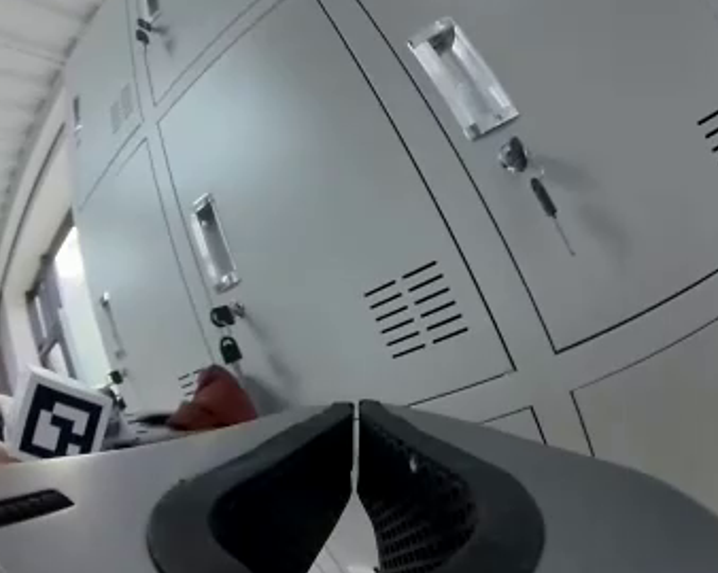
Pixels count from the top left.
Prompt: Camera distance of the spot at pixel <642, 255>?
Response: 179 mm

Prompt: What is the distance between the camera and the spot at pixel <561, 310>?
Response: 206 mm

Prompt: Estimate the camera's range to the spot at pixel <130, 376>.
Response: 443 mm

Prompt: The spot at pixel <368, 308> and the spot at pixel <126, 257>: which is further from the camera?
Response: The spot at pixel <126, 257>

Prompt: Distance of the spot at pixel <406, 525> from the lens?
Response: 84 mm

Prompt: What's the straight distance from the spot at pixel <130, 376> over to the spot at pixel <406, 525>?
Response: 526 mm

